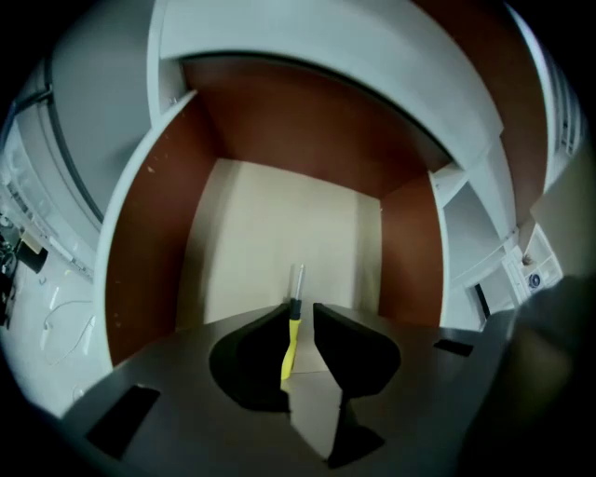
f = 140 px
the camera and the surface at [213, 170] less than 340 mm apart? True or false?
True.
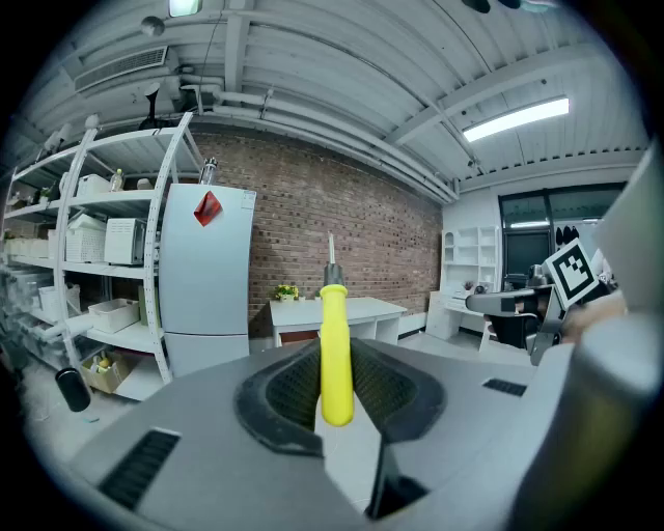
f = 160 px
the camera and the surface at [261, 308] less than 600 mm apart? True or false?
False.
